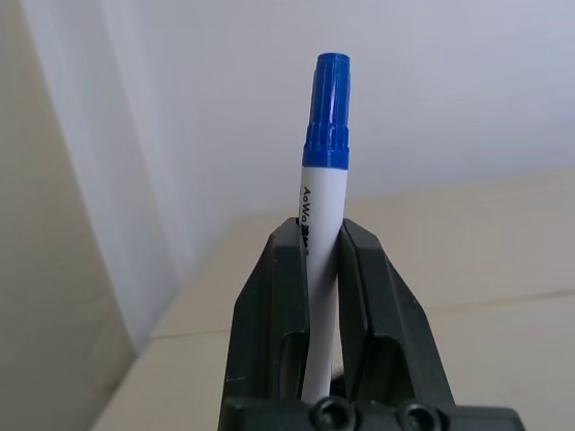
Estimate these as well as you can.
> depth of the point at (x=373, y=173)
I need it in cm. A rough figure will do. Number only.
100
> Ranking the point at (x=467, y=19) and the point at (x=8, y=387) by distance from the camera, which comes out farther?
point at (x=467, y=19)
> camera-to-point at (x=133, y=226) minus camera-to-point at (x=28, y=73), in cm? A rough figure will do. Number only.
21
> What's the camera's distance to the point at (x=86, y=171), in cm? A rough figure will do. Number only.
96
